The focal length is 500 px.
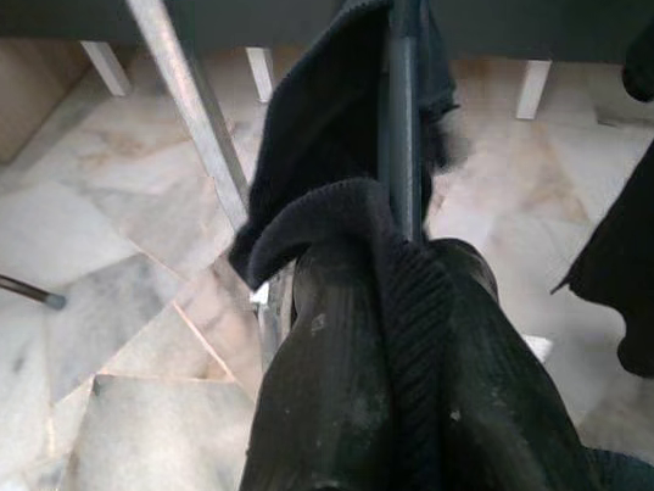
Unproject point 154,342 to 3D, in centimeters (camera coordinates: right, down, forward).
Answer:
(-27.8, 15.7, 82.2)

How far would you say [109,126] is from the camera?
45.20 inches

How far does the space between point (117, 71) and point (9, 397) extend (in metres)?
0.740

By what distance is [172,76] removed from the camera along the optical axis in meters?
0.285

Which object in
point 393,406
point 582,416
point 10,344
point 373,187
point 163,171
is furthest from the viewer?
point 163,171

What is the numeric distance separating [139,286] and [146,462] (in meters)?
0.297

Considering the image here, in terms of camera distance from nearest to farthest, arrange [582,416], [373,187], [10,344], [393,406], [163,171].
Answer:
[393,406]
[373,187]
[582,416]
[10,344]
[163,171]

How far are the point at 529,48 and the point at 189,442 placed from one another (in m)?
0.805

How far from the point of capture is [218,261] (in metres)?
0.895

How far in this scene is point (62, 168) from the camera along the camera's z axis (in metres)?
1.083

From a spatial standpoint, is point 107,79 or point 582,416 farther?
point 107,79

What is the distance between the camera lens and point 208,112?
31.8 centimetres

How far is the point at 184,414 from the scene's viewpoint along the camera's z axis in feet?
2.461

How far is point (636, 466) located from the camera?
0.252 ft

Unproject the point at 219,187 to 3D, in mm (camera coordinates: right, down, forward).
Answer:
(-78, -43, 366)

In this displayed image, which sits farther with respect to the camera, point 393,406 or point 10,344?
point 10,344

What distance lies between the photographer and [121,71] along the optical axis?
1.174 metres

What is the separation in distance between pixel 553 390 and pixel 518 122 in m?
1.057

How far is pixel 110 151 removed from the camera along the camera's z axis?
1.098 metres

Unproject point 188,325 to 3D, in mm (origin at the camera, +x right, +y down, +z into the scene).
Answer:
(-227, 132, 832)

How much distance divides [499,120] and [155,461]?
0.884 m

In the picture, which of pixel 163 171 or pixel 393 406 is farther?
pixel 163 171

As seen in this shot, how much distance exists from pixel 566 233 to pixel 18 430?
3.044 ft
